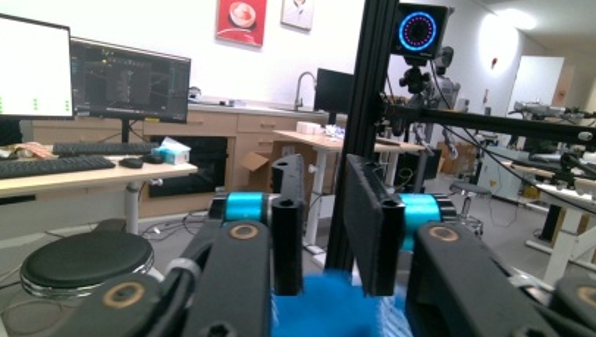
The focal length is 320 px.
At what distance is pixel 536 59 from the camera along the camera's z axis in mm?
5934

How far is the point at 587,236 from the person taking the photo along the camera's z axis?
6.643 ft

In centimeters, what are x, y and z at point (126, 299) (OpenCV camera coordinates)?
(-3.0, 2.3, 5.5)

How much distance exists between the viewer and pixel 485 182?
422.7 centimetres

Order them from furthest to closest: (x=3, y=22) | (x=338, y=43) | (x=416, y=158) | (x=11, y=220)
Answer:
(x=338, y=43) → (x=416, y=158) → (x=11, y=220) → (x=3, y=22)

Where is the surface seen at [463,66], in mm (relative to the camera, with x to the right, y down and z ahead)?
(2721, -1684, 5270)

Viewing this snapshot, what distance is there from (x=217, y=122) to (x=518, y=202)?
12.138ft

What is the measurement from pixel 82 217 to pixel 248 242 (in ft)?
5.81

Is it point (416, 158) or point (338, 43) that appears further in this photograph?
point (338, 43)

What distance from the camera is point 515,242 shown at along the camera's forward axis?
2667 mm

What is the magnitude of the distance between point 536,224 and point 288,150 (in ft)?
8.86

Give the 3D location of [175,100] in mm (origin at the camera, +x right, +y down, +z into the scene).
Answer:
(-601, -335, 1551)

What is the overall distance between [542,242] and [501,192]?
147.2 centimetres

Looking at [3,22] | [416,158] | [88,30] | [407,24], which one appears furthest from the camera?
[416,158]

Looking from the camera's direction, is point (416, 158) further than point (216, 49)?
Yes

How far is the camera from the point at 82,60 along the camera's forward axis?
1.32 meters

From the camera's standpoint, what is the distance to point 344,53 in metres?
3.81

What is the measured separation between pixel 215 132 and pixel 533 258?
101.82 inches

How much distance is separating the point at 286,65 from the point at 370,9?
98.76 inches

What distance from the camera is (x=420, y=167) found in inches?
126.71

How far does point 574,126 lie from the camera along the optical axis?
2.086 feet

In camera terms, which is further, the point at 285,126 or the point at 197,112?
the point at 285,126

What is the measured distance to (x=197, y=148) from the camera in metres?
2.43
